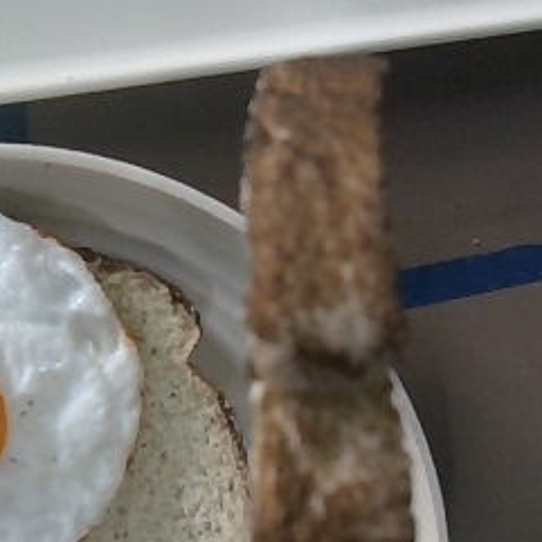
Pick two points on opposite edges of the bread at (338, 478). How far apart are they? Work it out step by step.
Real size ≈ 1.5 cm
Endpoints: (253, 481), (409, 477)
Size in pixels = √((409 - 253)² + (481 - 477)²) = 156 px
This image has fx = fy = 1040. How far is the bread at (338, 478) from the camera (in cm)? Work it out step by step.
Distance from the camera = focal length × real size / size in pixels = 1040 × 1.5 / 156 = 10.0 cm
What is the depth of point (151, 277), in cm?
22.9
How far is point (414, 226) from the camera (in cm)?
25.4
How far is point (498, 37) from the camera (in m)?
0.251
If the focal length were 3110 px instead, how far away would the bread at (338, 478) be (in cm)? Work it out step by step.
Distance from the camera = focal length × real size / size in pixels = 3110 × 1.5 / 156 = 29.9 cm
